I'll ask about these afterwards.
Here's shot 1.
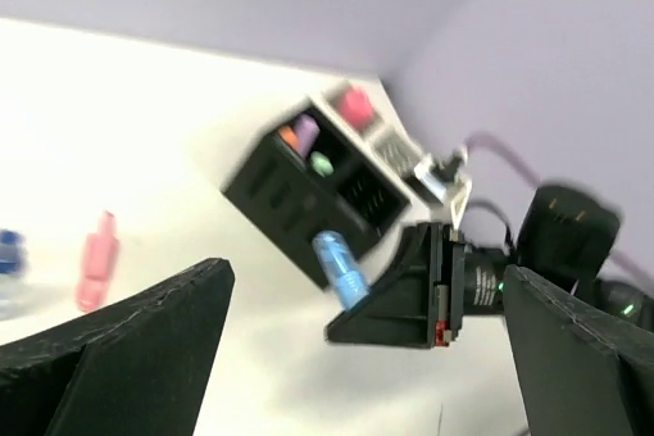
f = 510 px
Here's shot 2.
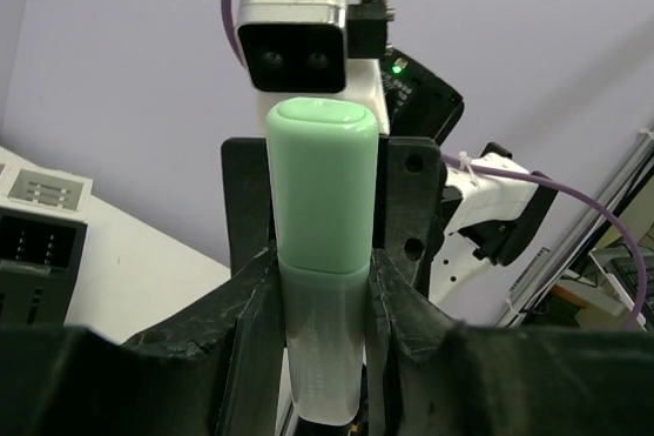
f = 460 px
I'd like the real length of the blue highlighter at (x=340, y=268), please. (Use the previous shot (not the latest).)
6.4 cm
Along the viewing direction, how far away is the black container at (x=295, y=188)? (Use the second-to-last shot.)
59.1 cm
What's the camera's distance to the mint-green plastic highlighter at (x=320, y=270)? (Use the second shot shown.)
10.7 cm
